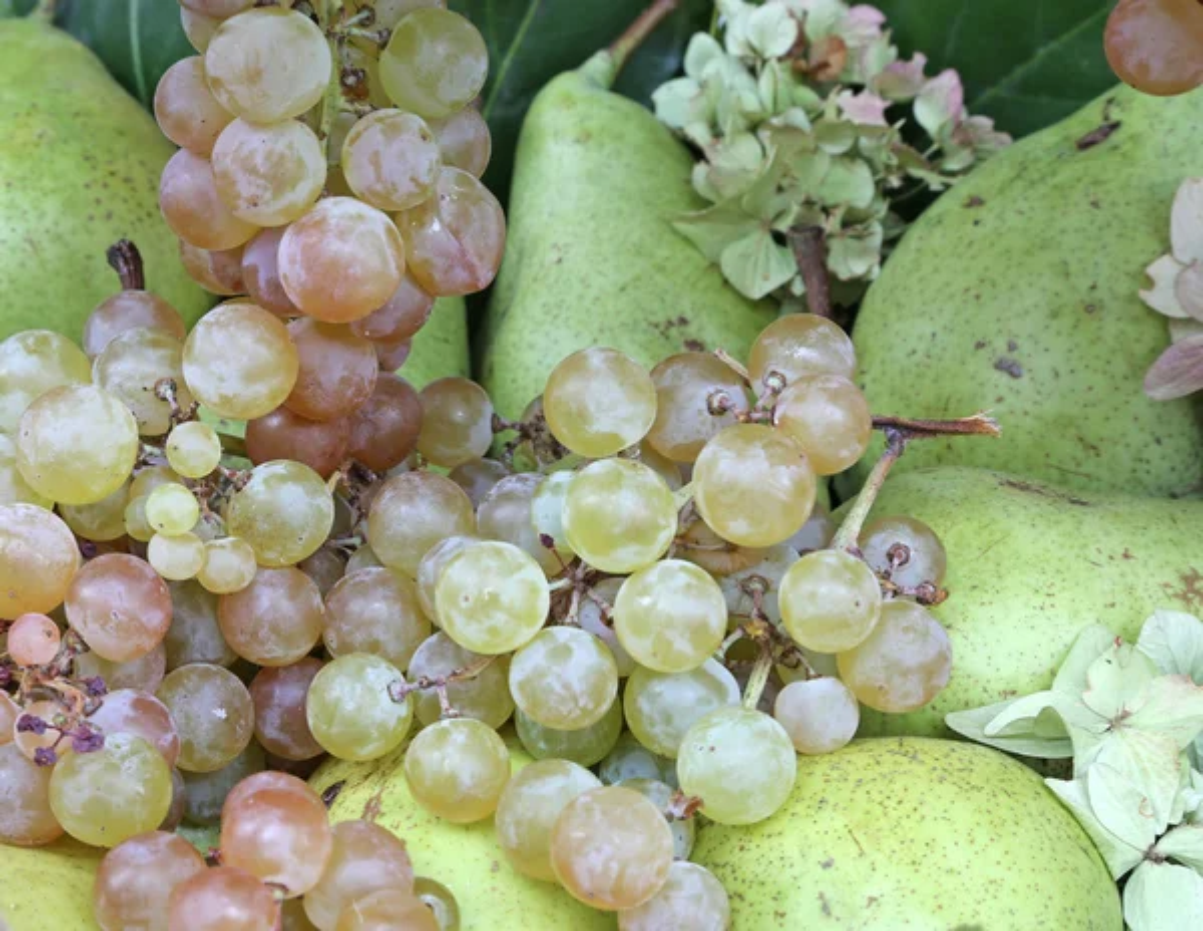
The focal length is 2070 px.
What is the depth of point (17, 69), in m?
0.437
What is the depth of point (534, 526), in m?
0.314
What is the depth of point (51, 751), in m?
0.286
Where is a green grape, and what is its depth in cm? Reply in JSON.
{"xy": [752, 484], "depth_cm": 29.5}
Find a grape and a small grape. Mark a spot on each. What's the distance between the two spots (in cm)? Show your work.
Grape: pixel (277, 831), depth: about 27.5 cm
Small grape: pixel (458, 769), depth: about 29.4 cm
Offset in the image plane: about 2.3 cm
Depth offset = 29.4 - 27.5 = 1.9 cm
Total distance = sqrt(offset in the image plane^2 + depth offset^2) = sqrt(2.3^2 + 1.9^2) = 3.0 cm
